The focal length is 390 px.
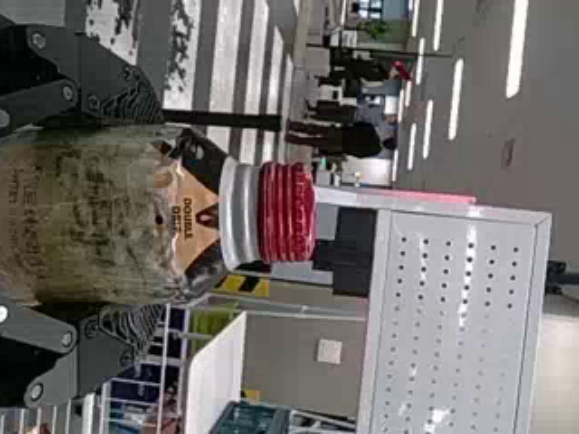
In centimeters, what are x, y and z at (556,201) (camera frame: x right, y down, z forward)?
(191.6, -11.0, 271.0)

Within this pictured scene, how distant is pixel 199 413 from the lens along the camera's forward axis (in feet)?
4.126

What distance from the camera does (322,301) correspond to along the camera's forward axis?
7.002 ft

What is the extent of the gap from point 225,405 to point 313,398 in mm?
744

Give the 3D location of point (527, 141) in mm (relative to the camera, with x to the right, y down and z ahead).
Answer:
(2068, -653, 3293)

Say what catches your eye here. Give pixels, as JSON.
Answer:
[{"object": "bottle", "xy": [85, 212]}]

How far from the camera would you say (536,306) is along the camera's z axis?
0.423 meters

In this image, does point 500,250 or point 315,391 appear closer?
point 500,250

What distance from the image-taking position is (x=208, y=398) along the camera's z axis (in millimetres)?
1335

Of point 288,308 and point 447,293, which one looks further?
point 288,308

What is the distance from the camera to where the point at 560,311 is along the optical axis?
1985 mm

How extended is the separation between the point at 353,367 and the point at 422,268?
180.5 cm

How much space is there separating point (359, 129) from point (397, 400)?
634.1 centimetres

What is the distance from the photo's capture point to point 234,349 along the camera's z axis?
1.565 metres

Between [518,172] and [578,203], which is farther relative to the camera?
[518,172]

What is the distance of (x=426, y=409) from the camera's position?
44.3 centimetres

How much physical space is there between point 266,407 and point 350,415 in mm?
738

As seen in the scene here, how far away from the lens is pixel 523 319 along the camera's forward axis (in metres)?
0.426
